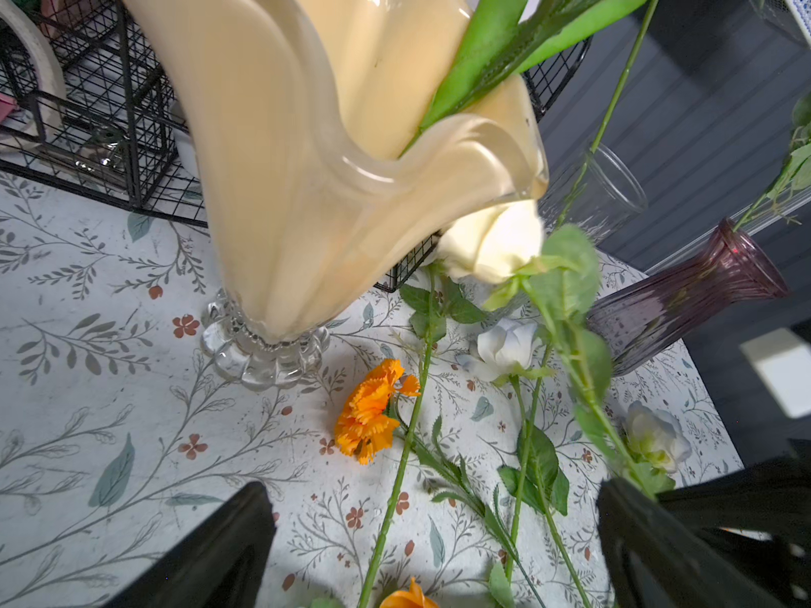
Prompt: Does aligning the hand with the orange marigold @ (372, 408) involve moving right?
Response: no

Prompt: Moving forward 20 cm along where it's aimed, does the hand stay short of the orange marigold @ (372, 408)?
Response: no

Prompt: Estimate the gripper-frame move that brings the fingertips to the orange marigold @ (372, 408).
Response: 4.3 cm left, 8.5 cm down, 12.4 cm forward

